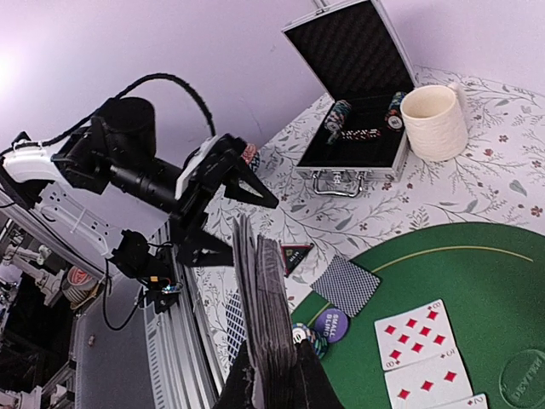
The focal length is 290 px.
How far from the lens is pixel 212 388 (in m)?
0.381

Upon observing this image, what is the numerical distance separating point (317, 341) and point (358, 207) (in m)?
0.218

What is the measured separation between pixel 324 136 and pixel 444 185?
27.8 cm

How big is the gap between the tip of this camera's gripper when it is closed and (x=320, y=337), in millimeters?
268

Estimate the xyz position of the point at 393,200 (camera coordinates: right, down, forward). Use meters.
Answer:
(0.181, -0.004, 0.413)

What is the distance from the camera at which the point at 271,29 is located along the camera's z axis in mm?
676

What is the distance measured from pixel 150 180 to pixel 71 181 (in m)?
0.122

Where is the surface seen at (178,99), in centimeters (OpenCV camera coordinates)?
(-24.3, -26.4, 68.0)

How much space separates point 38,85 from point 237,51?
524 mm

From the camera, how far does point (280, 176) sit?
2.044 ft

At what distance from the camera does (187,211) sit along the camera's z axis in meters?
0.304

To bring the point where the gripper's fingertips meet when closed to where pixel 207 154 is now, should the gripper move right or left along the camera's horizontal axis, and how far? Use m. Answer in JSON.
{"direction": "left", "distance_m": 0.062}

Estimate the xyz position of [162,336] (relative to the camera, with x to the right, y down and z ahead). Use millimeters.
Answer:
(-226, 270, 515)

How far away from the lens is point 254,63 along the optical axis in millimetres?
708

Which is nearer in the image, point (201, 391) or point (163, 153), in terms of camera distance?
point (201, 391)

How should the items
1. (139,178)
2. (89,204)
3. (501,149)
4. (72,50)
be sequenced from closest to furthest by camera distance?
(139,178) → (501,149) → (72,50) → (89,204)

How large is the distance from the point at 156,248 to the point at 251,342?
74.2 cm

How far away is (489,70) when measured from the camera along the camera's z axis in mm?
409

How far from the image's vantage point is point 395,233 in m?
0.379

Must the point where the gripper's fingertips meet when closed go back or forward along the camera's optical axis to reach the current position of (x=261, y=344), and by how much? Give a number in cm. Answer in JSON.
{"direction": "back", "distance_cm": 1.7}

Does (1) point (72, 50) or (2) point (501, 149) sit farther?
(1) point (72, 50)

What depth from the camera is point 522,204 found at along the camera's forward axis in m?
0.277

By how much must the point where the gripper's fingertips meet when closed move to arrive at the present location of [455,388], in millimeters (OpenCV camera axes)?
(180, 133, 116)

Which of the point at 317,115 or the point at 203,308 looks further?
the point at 317,115

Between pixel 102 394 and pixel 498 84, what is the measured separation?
3.527 ft

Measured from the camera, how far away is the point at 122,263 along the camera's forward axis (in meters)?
0.531

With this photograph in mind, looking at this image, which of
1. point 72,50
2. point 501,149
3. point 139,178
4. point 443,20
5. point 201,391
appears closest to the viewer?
point 139,178
